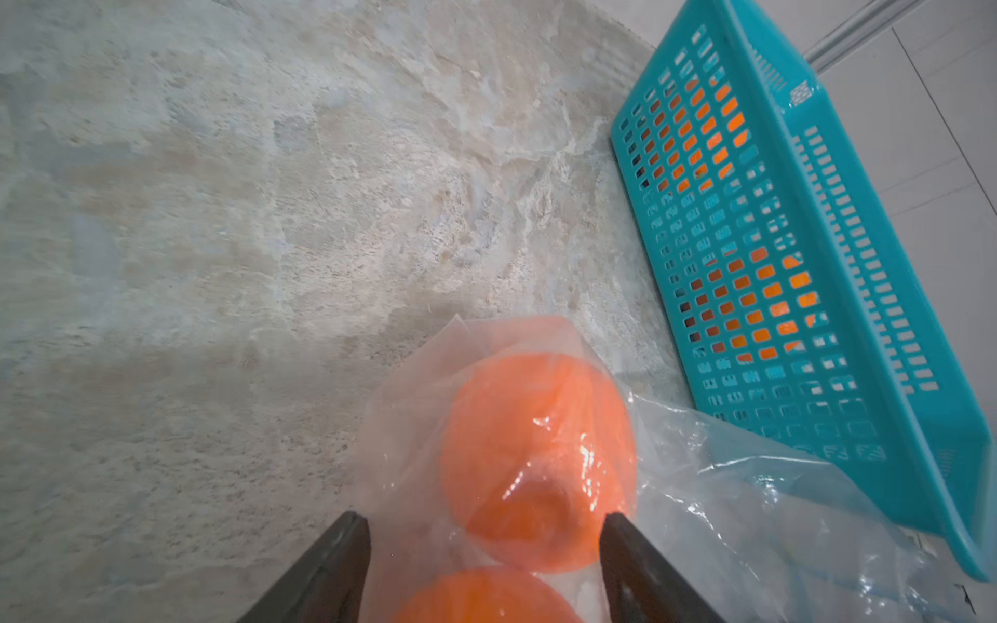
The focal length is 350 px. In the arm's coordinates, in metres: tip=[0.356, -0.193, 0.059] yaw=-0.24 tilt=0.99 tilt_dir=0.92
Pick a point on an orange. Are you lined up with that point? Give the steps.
Orange: pixel (538, 457)
Spot straight below the gripper: (421, 514)
Gap right in the picture ≈ 0.016 m
Gap up in the picture ≈ 0.016 m
Picture right, in the arm's axes = (cos(yaw), sin(yaw)) = (cos(-0.24), sin(-0.24)) = (0.971, -0.238)
Picture up, in the arm's axes = (-sin(yaw), cos(yaw)) = (0.238, 0.971)
Move = gap right × picture right + gap up × picture up = 0.016 × (0.971, -0.238) + 0.016 × (0.238, 0.971) = (0.019, 0.012) m
Target = tip + move = (0.356, -0.193) + (0.019, 0.012) = (0.375, -0.181) m
Length of the move = √(0.019² + 0.012²) = 0.022 m
Lined up (within 0.02 m)? 0.022 ≥ 0.02, so no
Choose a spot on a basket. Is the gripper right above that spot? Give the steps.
Basket: pixel (818, 357)
Spot straight below the gripper: (421, 514)
Gap right in the picture ≈ 0.186 m
Gap up in the picture ≈ 0.067 m
Picture right, in the arm's axes = (cos(yaw), sin(yaw)) = (cos(-0.24), sin(-0.24)) = (0.971, -0.238)
Picture up, in the arm's axes = (-sin(yaw), cos(yaw)) = (0.238, 0.971)
Move = gap right × picture right + gap up × picture up = 0.186 × (0.971, -0.238) + 0.067 × (0.238, 0.971) = (0.197, 0.021) m
Target = tip + move = (0.356, -0.193) + (0.197, 0.021) = (0.553, -0.172) m
Length of the move = √(0.197² + 0.021²) = 0.198 m
Lined up (within 0.02 m)? 0.198 ≥ 0.02, so no
